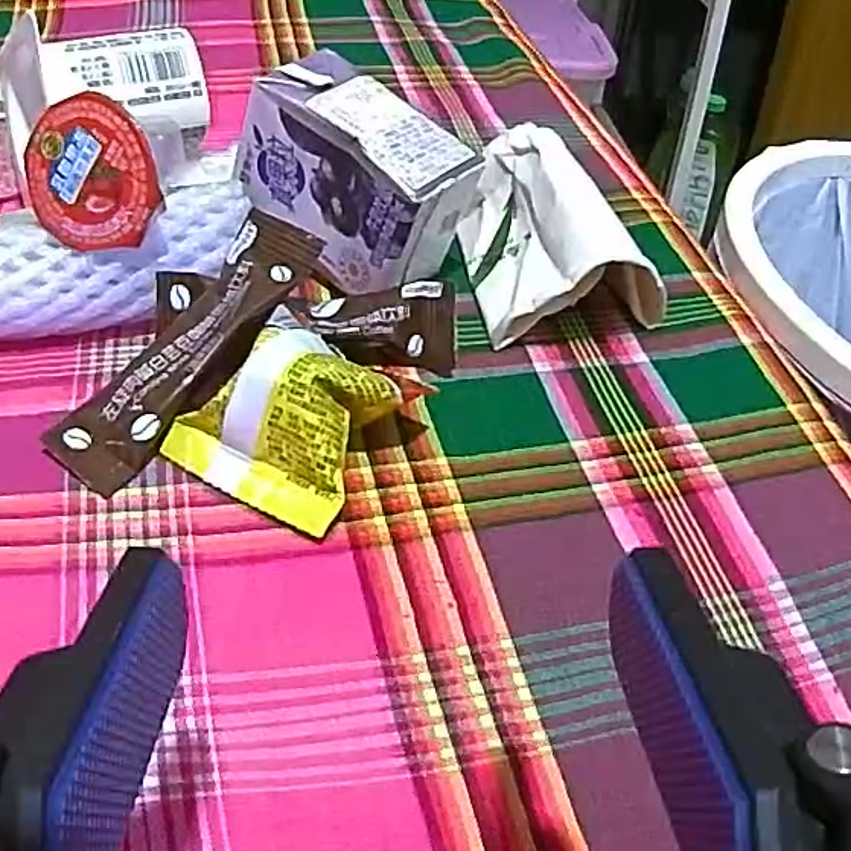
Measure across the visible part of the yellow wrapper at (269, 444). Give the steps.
Actual span ≈ 4.6 cm
Edges: (237, 502), (326, 344)
Apparent span = √((326 − 237)² + (502 − 344)²) = 181 px
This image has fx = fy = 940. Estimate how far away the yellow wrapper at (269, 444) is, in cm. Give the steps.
Depth = focal length × actual span / apparent span = 940 × 4.6 / 181 = 23.9 cm
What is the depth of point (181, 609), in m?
0.118
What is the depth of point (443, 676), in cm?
19.6
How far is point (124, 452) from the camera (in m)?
0.236
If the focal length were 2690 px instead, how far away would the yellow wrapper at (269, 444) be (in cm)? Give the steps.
Depth = focal length × actual span / apparent span = 2690 × 4.6 / 181 = 68.4 cm
